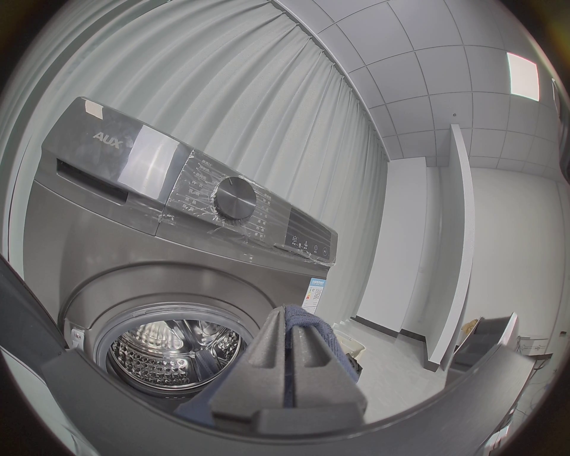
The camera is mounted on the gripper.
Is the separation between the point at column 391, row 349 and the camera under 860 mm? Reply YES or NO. NO
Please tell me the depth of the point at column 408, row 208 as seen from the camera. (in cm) Around 203.1 cm
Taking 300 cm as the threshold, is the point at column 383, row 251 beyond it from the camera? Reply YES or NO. NO
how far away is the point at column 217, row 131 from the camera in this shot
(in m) Around 0.689 m
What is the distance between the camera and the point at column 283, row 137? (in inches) Around 37.8 in
